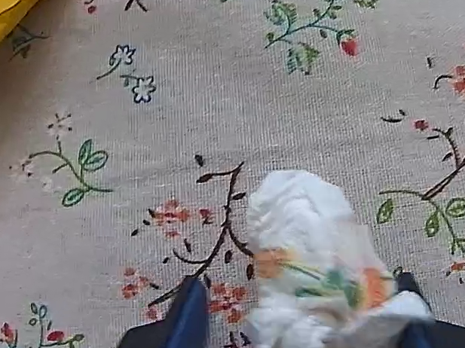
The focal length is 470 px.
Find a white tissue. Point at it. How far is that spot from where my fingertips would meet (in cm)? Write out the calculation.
Where the fingertips would meet: at (302, 301), depth ≈ 12.9 cm
White tissue: at (330, 309), depth ≈ 9.5 cm
Forward = object depth − fingertip depth = 9.5 − 12.9 = -3.4 cm
Right of the fingertips ≈ 0.6 cm
Down from the fingertips ≈ -0.8 cm
Distance = √(forward² + right² + down²) = √((-3.4)² + 0.6² + (-0.8)²) = 3.5 cm
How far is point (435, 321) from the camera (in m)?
0.10
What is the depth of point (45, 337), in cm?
12.0
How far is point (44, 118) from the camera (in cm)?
14.1
